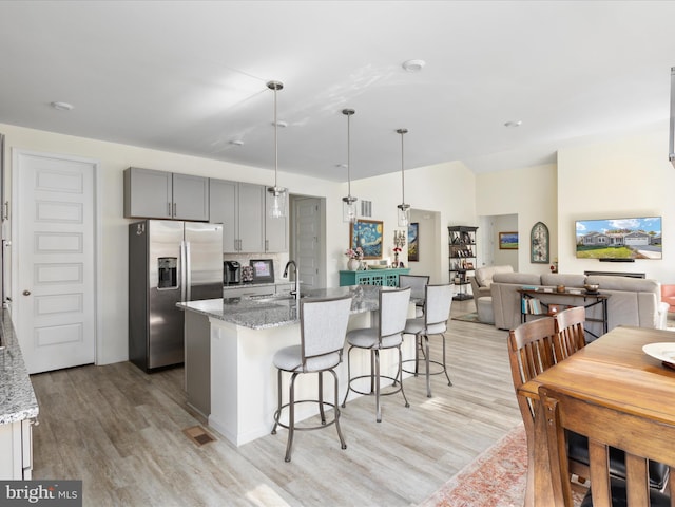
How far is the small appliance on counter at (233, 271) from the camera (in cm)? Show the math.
Opposite edges: (232, 260), (232, 284)
Actual size: about 34.9 cm
Size in pixels = 284 - 260 = 24 px
Focal length: about 380 px
Depth = focal length * actual size / size in pixels = 380 * 34.9 / 24 = 552.6 cm
